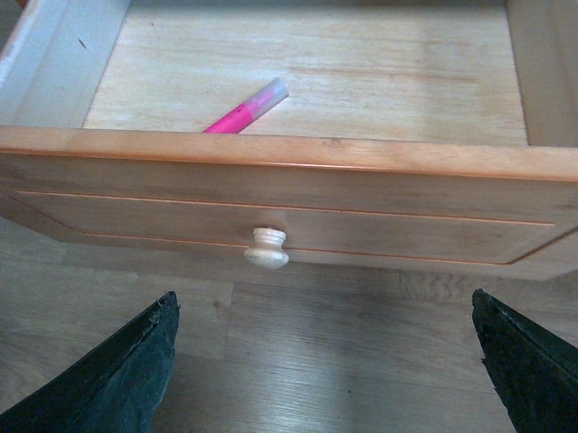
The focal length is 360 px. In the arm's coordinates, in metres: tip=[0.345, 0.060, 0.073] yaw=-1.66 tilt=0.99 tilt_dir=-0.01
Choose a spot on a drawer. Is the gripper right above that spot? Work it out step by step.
Drawer: at (406, 160)
Where the gripper would land: (327, 376)
Error right in the picture ≈ 0.033 m
Error up in the picture ≈ 0.054 m
Picture right, in the arm's axes = (cos(yaw), sin(yaw)) = (cos(-1.66), sin(-1.66)) = (-0.089, -0.996)
Picture up, in the arm's axes = (-sin(yaw), cos(yaw)) = (0.996, -0.089)
Move = error right · picture right + error up · picture up = 0.033 · (-0.089, -0.996) + 0.054 · (0.996, -0.089) = (0.051, -0.038) m
Target = tip + move = (0.345, 0.060) + (0.051, -0.038) = (0.396, 0.022) m
Distance to move = √(0.051² + (-0.038)²) = 0.064 m
Lined up (within 0.02 m)? 0.064 ≥ 0.02, so no
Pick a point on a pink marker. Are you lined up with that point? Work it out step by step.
Pink marker: at (242, 112)
Where the gripper would land: (327, 376)
Error right in the picture ≈ -0.055 m
Error up in the picture ≈ 0.164 m
Picture right, in the arm's axes = (cos(yaw), sin(yaw)) = (cos(-1.66), sin(-1.66)) = (-0.089, -0.996)
Picture up, in the arm's axes = (-sin(yaw), cos(yaw)) = (0.996, -0.089)
Move = error right · picture right + error up · picture up = -0.055 · (-0.089, -0.996) + 0.164 · (0.996, -0.089) = (0.168, 0.040) m
Target = tip + move = (0.345, 0.060) + (0.168, 0.040) = (0.513, 0.100) m
Distance to move = √(0.168² + 0.040²) = 0.173 m
Lined up (within 0.02 m)? 0.173 ≥ 0.02, so no
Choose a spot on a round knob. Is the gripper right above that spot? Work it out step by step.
Round knob: at (267, 249)
Where the gripper would land: (327, 376)
Error right in the picture ≈ -0.028 m
Error up in the picture ≈ 0.047 m
Picture right, in the arm's axes = (cos(yaw), sin(yaw)) = (cos(-1.66), sin(-1.66)) = (-0.089, -0.996)
Picture up, in the arm's axes = (-sin(yaw), cos(yaw)) = (0.996, -0.089)
Move = error right · picture right + error up · picture up = -0.028 · (-0.089, -0.996) + 0.047 · (0.996, -0.089) = (0.049, 0.024) m
Target = tip + move = (0.345, 0.060) + (0.049, 0.024) = (0.394, 0.084) m
Distance to move = √(0.049² + 0.024²) = 0.055 m
Lined up (within 0.02 m)? 0.055 ≥ 0.02, so no
